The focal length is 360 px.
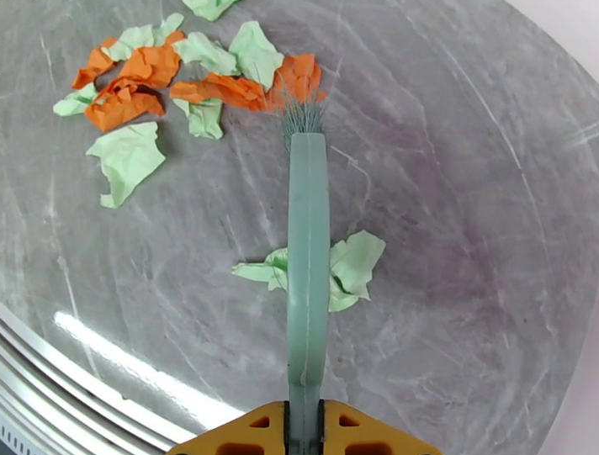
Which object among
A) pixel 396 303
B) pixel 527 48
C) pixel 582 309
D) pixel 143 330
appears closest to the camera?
pixel 143 330

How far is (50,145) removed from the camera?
0.29 meters

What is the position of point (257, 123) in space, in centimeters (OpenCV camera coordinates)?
(-3.9, -9.7, 32.0)

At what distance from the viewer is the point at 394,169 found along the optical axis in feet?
1.08

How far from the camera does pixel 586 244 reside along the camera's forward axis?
35.0 centimetres

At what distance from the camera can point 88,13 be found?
0.32 metres

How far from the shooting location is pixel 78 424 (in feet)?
0.85

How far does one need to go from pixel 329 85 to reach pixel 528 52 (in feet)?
1.10

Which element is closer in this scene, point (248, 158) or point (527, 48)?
point (248, 158)

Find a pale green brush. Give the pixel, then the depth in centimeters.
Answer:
(308, 233), 7.9 centimeters

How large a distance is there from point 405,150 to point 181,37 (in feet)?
0.87

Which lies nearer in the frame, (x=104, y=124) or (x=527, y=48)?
(x=104, y=124)

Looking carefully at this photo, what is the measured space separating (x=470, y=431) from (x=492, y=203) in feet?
0.81

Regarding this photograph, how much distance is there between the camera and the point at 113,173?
29.0 centimetres

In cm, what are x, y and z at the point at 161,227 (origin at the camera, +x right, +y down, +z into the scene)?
(-12.1, -0.1, 29.6)

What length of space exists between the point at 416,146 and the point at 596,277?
324mm

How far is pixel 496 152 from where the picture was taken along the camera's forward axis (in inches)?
13.68

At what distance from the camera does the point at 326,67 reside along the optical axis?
1.105ft
